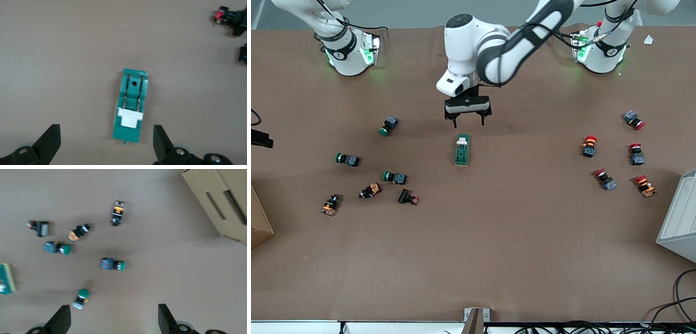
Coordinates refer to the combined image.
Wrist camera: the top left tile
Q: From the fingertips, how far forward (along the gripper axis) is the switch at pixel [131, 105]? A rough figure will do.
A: 0.10 meters
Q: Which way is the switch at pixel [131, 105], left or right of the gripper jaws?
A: Right
